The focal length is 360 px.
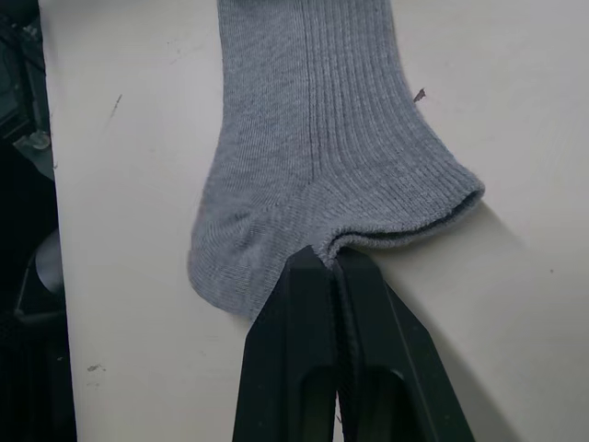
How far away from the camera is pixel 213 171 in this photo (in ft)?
0.47

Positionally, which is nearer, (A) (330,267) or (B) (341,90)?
(A) (330,267)

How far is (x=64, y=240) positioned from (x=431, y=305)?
6.55 inches

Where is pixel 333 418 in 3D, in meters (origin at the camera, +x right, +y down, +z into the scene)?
(0.007, 0.034, 0.061)

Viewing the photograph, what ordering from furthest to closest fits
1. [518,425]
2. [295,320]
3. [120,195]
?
[120,195] → [518,425] → [295,320]

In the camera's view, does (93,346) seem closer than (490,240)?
No

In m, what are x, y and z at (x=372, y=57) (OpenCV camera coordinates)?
(0.028, -0.058, 0.130)

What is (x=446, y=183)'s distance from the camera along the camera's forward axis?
9.9 centimetres

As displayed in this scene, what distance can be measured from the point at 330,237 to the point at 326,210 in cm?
1.7

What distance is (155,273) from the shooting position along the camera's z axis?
142mm

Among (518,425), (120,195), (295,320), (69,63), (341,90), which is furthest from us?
(69,63)

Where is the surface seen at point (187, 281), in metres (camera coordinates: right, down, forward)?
(-0.039, 0.023, 0.132)

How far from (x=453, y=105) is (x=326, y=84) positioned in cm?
4.4

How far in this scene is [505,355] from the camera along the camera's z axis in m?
0.09

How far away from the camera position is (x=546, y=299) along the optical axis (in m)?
0.10

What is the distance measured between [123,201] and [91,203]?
22 mm

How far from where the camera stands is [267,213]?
0.386 feet

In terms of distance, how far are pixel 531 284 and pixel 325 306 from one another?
0.07 meters

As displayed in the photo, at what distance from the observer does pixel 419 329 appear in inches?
2.61

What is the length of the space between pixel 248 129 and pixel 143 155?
0.06 meters

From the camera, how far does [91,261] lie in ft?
0.53

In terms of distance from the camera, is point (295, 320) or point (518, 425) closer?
point (295, 320)

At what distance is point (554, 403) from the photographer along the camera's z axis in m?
0.09
